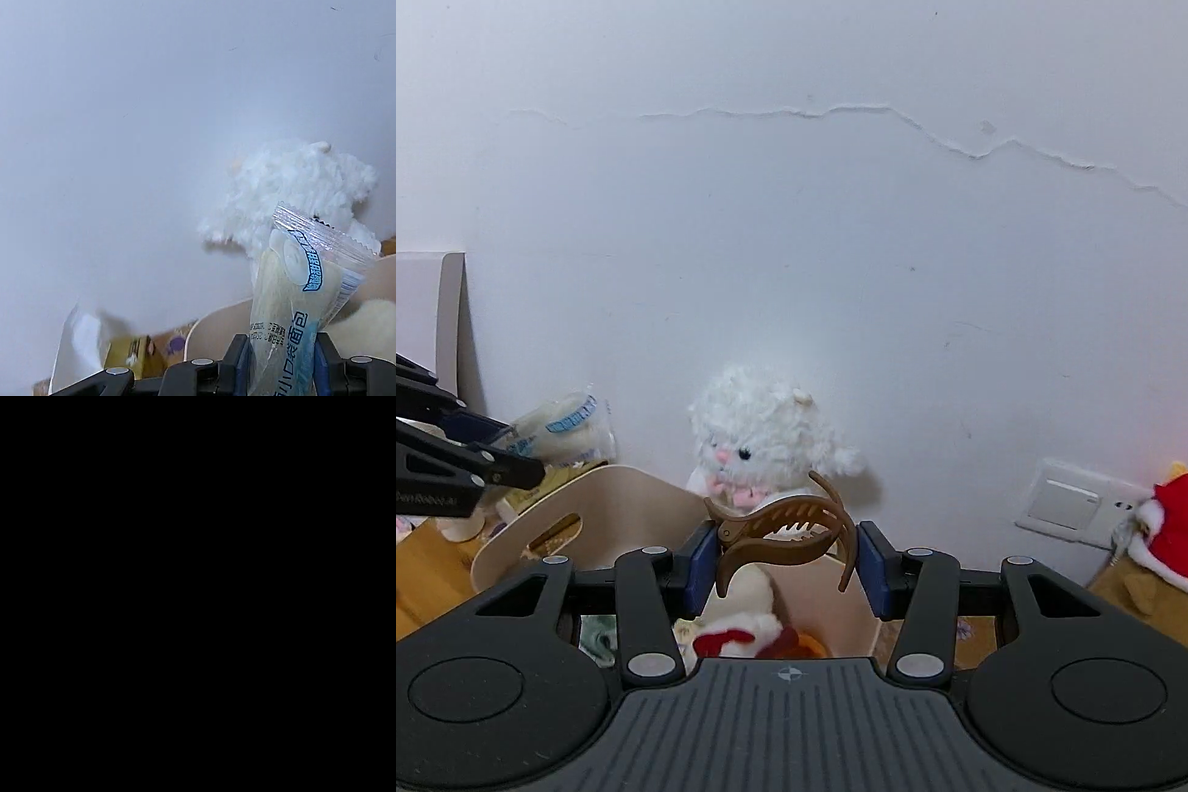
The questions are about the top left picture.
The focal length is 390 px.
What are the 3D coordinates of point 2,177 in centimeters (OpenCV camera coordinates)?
(-20.0, -2.6, 35.8)

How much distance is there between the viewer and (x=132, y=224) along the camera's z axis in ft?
1.370

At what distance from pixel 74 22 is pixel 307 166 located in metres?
0.247

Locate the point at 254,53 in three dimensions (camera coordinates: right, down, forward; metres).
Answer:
(0.049, -0.143, 0.361)

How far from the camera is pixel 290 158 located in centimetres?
32.7

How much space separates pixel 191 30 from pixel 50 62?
13.1cm

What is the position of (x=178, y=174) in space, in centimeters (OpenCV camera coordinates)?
(-2.1, -2.5, 40.3)

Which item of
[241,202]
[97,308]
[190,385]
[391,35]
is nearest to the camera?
[190,385]

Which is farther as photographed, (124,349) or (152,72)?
(124,349)

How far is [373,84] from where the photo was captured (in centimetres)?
39.9

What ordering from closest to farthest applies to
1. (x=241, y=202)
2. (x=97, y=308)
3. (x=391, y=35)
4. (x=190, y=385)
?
(x=190, y=385) < (x=241, y=202) < (x=391, y=35) < (x=97, y=308)

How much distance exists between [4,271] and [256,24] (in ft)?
1.217

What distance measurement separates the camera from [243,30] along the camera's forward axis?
1.142 ft

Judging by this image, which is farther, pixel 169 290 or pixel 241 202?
pixel 169 290

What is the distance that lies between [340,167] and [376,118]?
0.128 metres

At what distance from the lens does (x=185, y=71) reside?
35.6cm

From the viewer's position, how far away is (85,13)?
0.311 m

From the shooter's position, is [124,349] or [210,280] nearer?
[124,349]

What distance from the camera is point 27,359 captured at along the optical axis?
46.4 centimetres

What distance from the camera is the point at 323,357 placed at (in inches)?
4.15

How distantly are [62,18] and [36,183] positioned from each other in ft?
0.526

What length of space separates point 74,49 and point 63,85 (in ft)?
0.112

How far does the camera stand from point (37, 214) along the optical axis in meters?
0.384
